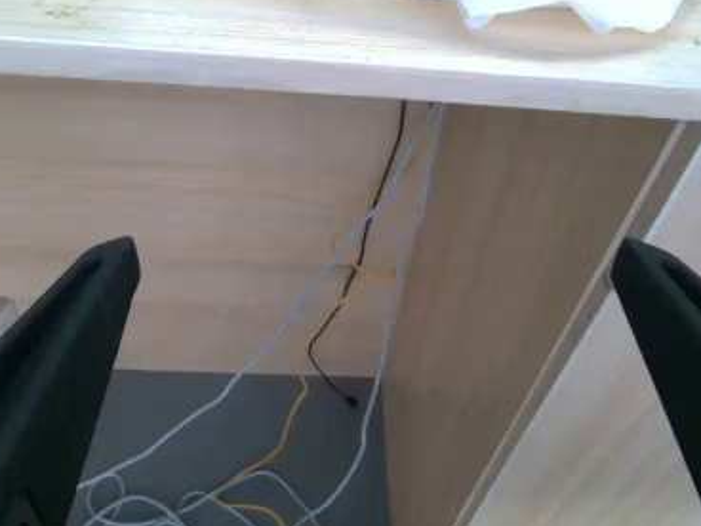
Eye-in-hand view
Question: Next, the distance between the point at 541,433 and the point at 181,52. Give it in mm. A rough figure will do.
Answer: 425 millimetres

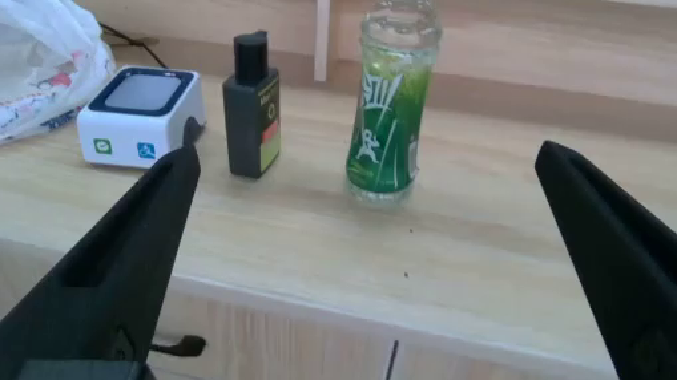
Question: Next, the distance between the green label at 390,88 and the point at 265,190. Give it in mm. A rough figure will do.
Answer: 174 millimetres

